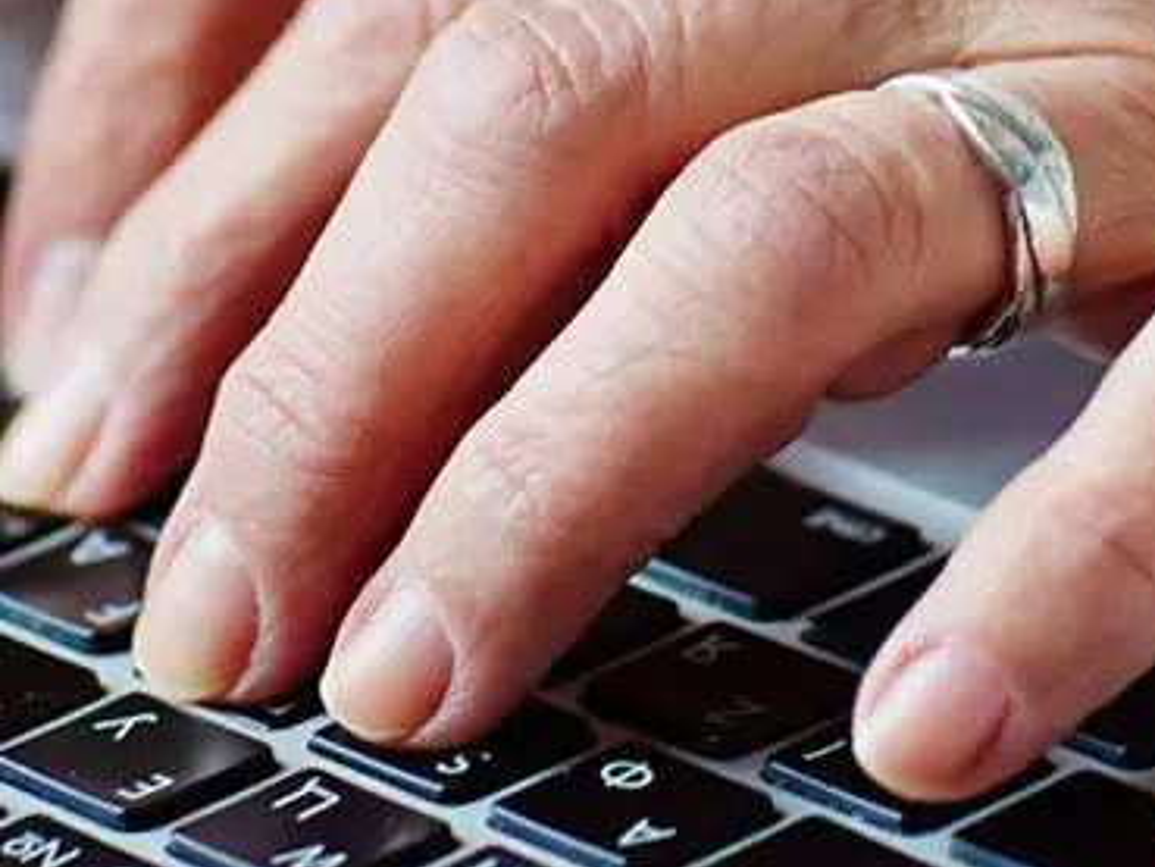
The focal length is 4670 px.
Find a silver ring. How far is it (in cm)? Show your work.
Pixel: (1025, 198)
Opposite edges: (981, 76), (1047, 327)
Size in pixels = √((1047 - 981)² + (327 - 76)²) = 260 px
Real size ≈ 1.9 cm
Depth = focal length · real size / size in pixels = 4670 · 1.9 / 260 = 34.1 cm
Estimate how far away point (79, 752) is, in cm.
32.4
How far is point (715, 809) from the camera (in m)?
0.315
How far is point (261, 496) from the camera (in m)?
0.344
